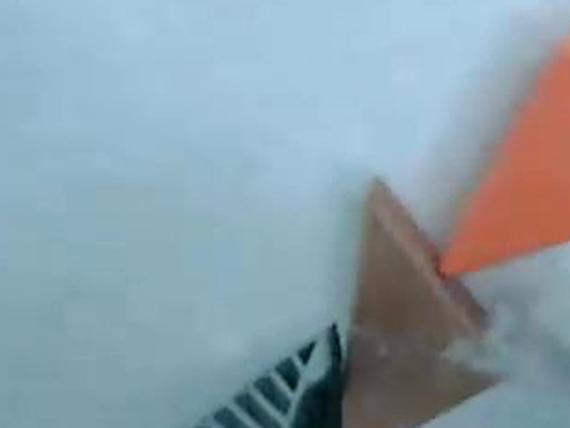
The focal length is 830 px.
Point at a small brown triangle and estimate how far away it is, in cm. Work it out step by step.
Position in the image: (401, 321)
Edge pixels: (353, 324), (476, 335)
Span in pixels = √((476 - 353)² + (335 - 324)²) = 123 px
Real span ≈ 1.9 cm
Depth = focal length × real span / span in pixels = 830 × 1.9 / 123 = 12.8 cm
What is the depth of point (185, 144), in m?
0.127
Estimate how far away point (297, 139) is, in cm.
12.4
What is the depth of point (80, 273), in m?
0.138
